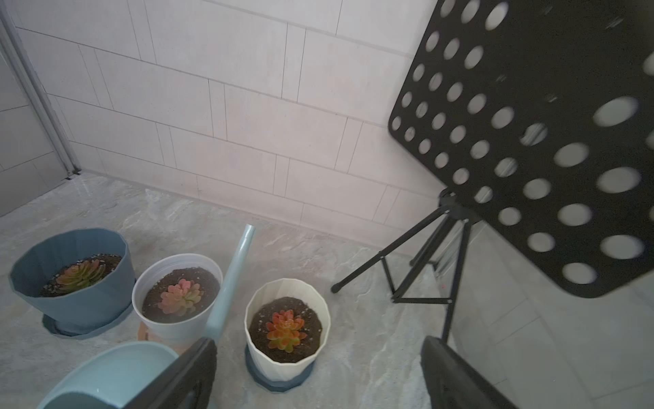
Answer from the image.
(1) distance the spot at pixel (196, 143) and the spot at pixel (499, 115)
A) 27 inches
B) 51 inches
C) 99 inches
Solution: A) 27 inches
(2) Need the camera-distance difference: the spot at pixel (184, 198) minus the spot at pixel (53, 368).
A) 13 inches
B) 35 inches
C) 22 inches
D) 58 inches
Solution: A) 13 inches
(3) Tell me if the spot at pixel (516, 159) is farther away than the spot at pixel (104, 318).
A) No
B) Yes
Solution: A) No
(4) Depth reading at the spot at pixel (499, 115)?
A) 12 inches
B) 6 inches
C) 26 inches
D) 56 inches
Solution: A) 12 inches
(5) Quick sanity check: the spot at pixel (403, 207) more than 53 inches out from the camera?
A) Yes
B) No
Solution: B) No
